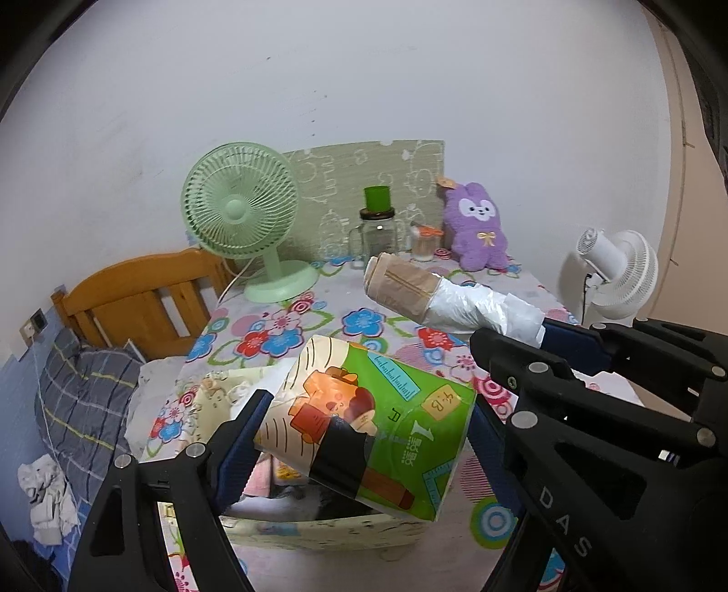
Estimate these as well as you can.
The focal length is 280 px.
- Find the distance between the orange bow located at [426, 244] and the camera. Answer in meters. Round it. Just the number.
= 0.62
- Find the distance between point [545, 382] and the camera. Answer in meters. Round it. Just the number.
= 0.07
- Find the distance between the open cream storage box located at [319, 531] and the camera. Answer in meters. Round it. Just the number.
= 0.13
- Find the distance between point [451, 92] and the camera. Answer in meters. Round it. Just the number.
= 0.48
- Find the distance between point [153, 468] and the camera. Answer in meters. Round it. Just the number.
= 0.06
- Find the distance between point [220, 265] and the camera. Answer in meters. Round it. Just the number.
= 0.65
